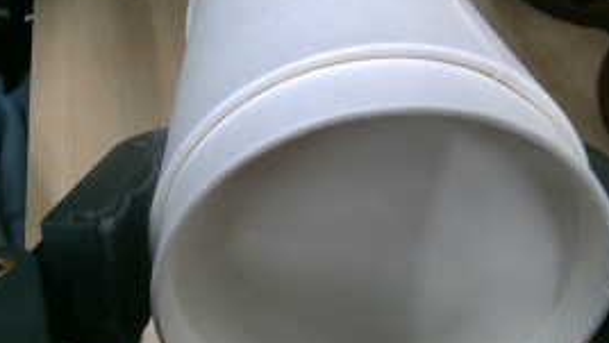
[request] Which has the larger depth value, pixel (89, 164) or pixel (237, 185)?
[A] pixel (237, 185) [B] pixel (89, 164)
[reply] B
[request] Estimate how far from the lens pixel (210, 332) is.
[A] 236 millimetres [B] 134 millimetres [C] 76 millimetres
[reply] C
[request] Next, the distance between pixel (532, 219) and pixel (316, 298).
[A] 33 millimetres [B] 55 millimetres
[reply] A
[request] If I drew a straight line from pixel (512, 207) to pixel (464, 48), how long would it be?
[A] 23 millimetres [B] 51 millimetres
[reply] A
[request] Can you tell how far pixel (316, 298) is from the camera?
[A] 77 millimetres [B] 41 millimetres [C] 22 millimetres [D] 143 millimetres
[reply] A
